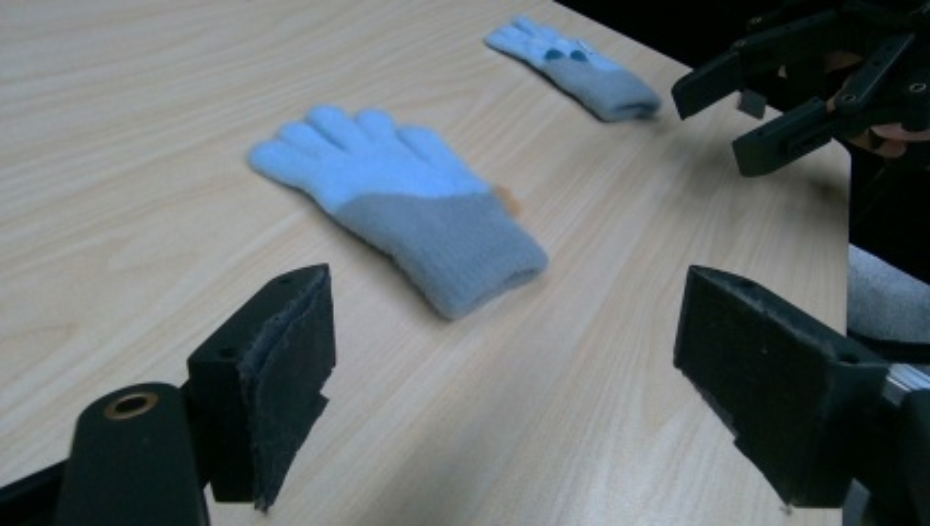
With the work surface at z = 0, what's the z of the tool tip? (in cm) 6.0
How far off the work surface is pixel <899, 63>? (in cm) 9.3
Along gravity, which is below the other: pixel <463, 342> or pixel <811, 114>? pixel <463, 342>
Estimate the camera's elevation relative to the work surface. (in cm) 14.5
